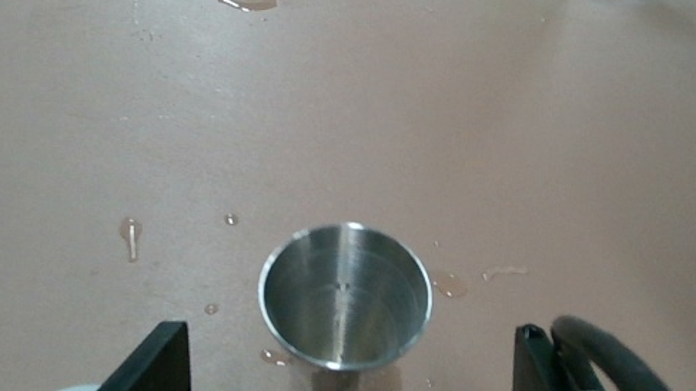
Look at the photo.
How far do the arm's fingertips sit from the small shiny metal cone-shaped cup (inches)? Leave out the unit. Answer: 0.7
